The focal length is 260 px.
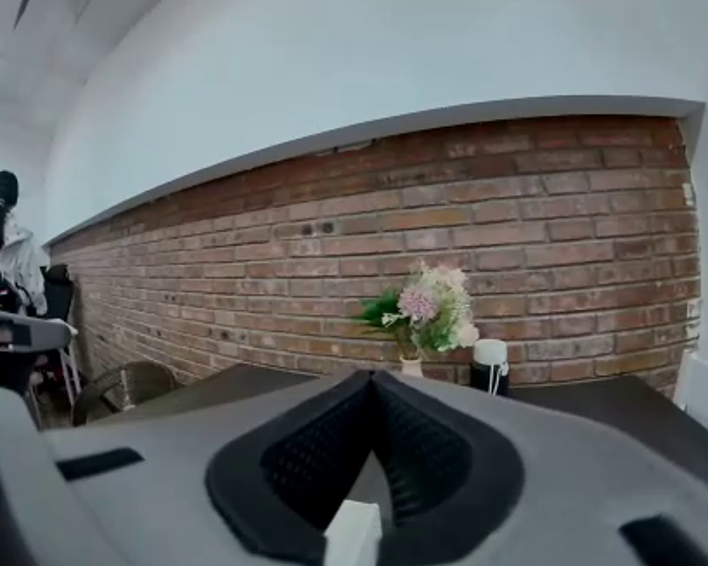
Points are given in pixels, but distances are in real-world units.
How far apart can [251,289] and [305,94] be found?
0.632 metres

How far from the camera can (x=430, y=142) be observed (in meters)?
0.609

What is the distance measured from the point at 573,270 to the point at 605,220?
0.498 ft

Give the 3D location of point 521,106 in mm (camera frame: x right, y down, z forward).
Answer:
(370, -379, 428)

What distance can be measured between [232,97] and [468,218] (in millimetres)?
822

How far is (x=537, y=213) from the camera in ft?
1.741

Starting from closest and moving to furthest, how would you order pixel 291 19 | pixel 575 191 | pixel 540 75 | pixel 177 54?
pixel 540 75 < pixel 575 191 < pixel 291 19 < pixel 177 54

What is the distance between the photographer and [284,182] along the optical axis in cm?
78.5

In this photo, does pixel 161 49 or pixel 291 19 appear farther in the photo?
pixel 161 49

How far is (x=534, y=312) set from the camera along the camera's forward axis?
21.95 inches

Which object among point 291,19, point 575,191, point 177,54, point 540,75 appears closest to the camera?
point 540,75

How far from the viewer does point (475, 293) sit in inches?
23.92

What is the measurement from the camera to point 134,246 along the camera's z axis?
119.2cm

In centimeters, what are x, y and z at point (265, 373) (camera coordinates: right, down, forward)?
(-27.8, 28.8, 80.6)

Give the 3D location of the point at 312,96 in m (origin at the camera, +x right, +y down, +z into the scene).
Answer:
(-0.116, -0.486, 0.578)

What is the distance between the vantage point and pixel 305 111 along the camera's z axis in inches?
23.21

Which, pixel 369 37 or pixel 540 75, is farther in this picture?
pixel 369 37

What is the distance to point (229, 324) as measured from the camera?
3.023ft

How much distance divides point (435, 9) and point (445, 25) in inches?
2.71

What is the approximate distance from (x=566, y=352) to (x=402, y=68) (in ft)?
2.634

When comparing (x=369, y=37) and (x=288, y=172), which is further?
(x=288, y=172)

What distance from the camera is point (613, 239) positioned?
18.22 inches

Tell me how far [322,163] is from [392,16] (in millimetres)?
465
